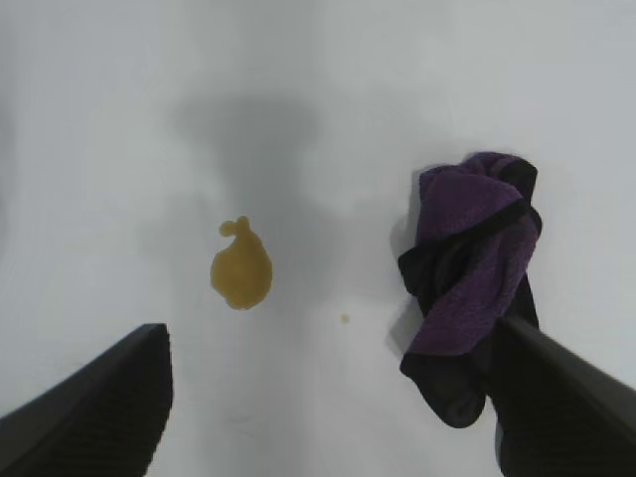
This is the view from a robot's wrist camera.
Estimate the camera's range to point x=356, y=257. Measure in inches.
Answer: 11.8 inches.
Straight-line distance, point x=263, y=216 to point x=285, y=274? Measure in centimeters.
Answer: About 4.0 centimeters, straight-line.
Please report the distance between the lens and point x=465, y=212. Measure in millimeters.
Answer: 248 millimeters or so.
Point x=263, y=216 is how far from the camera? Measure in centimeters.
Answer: It's roughly 32.0 centimeters from the lens.
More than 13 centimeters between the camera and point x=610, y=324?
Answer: Yes
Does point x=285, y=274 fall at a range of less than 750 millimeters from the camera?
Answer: Yes
